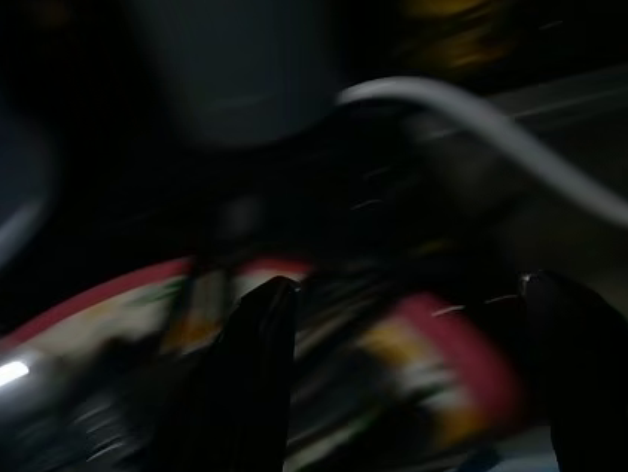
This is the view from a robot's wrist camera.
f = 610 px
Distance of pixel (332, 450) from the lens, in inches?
7.2 in.

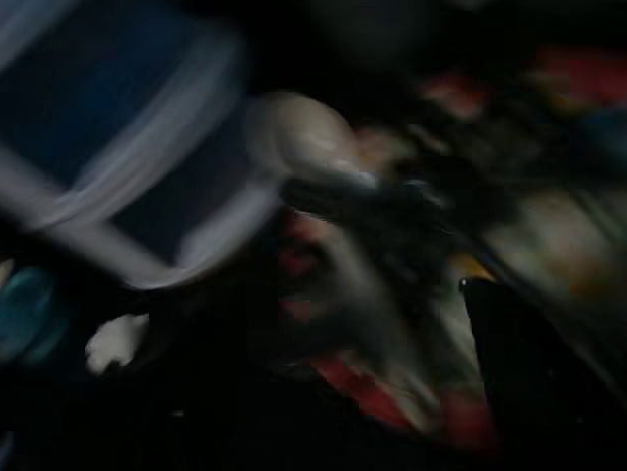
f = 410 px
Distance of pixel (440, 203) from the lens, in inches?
8.3 in.

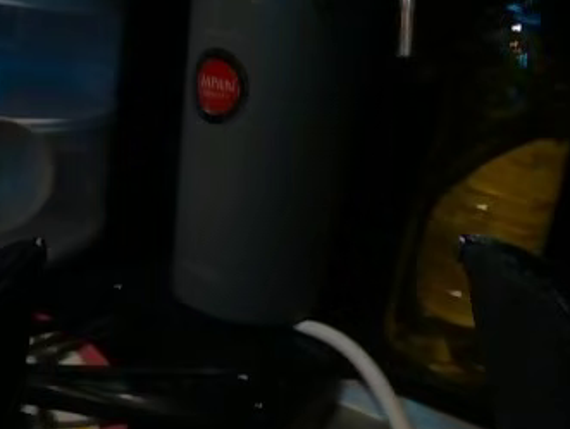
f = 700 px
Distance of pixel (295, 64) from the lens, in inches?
16.6 in.

